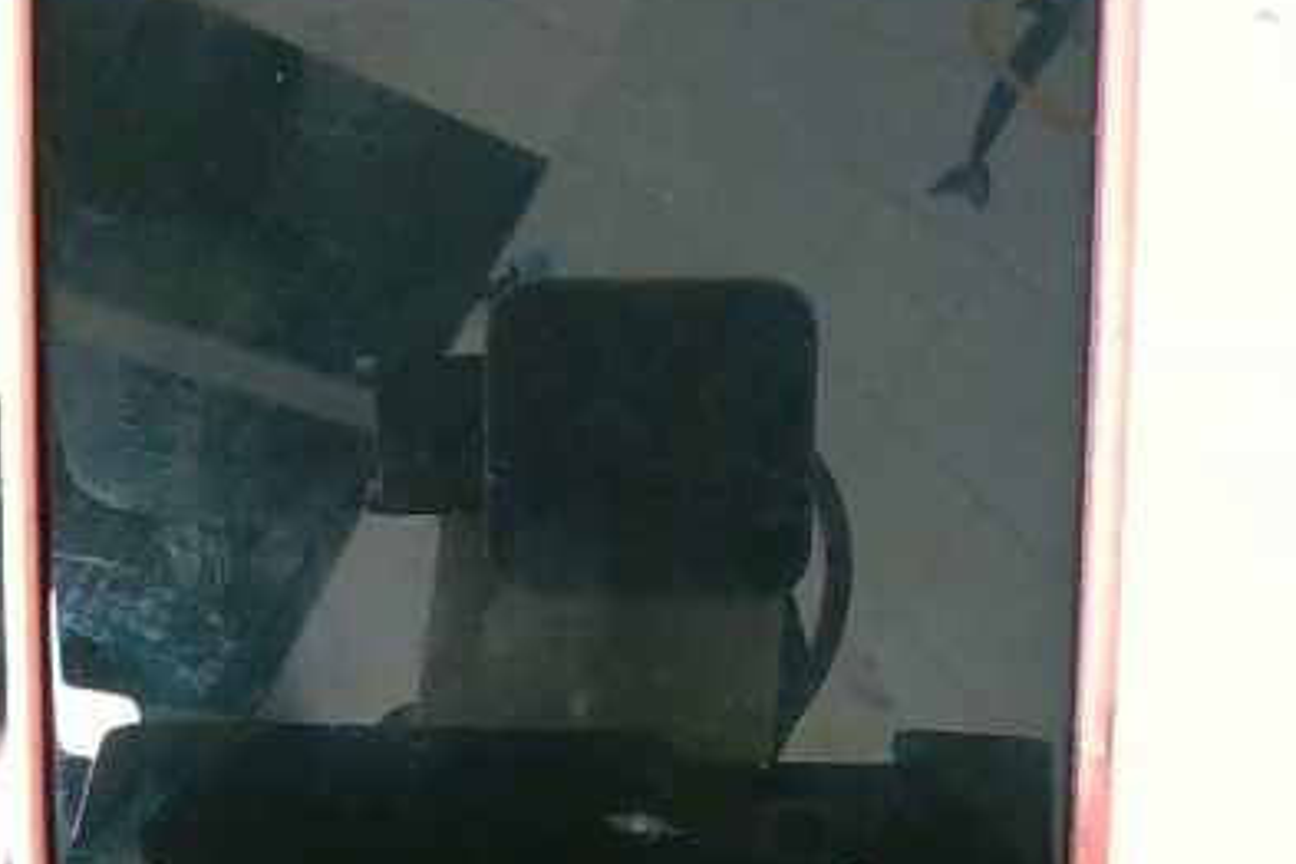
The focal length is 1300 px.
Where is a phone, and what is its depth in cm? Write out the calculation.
Location: (575, 291)
Opposite edges: (11, 524), (1116, 533)
Size in pixels = √((1116 - 11)² + (533 - 524)²) = 1105 px
Real size ≈ 7.1 cm
Depth = focal length × real size / size in pixels = 1300 × 7.1 / 1105 = 8.4 cm
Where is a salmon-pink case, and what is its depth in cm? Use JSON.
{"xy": [1096, 826], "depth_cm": 8.2}
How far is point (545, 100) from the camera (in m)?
0.081
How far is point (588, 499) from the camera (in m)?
0.082
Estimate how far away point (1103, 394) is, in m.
0.081
